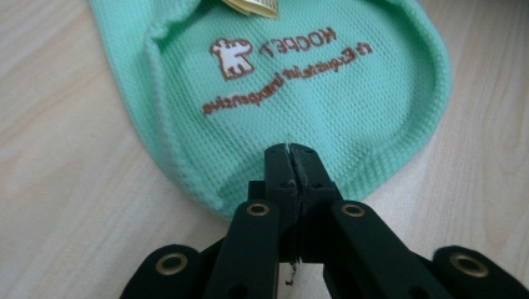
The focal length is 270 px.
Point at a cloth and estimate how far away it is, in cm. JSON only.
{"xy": [293, 80], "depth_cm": 11.0}
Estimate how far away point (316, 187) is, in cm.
7.8
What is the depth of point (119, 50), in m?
0.128
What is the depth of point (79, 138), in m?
0.112
